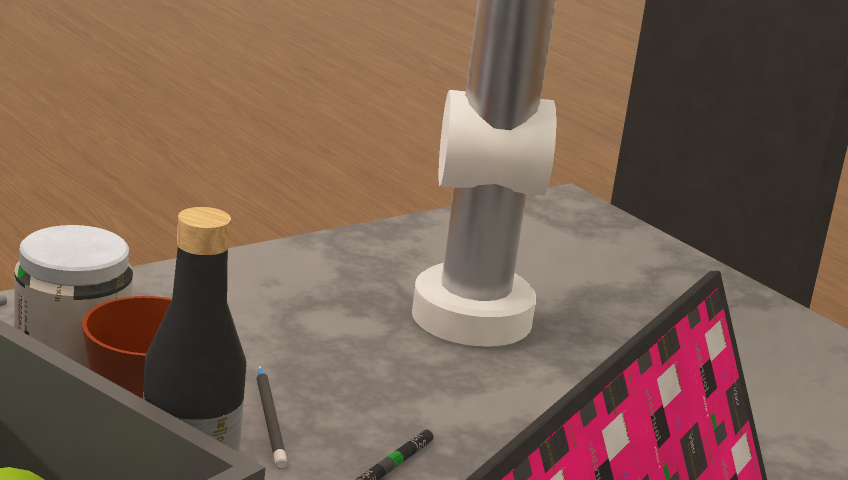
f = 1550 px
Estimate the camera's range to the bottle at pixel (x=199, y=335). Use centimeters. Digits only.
89

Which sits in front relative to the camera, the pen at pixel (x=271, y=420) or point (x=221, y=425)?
point (x=221, y=425)

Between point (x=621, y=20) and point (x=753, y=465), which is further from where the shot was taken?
point (x=621, y=20)

